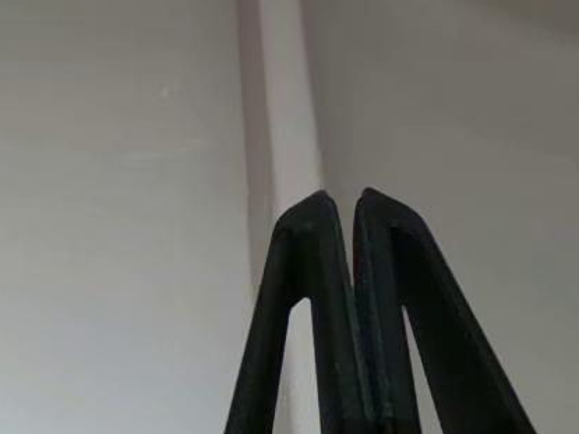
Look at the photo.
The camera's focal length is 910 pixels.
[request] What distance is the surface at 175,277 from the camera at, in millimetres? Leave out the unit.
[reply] 320
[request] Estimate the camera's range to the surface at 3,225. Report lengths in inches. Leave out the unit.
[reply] 12.9
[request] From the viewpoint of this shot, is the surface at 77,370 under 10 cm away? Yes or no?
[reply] no
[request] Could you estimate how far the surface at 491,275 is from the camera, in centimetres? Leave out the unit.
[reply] 39.9
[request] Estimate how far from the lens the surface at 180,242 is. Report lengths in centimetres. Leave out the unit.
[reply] 33.0
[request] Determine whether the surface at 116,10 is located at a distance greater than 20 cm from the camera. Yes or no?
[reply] yes
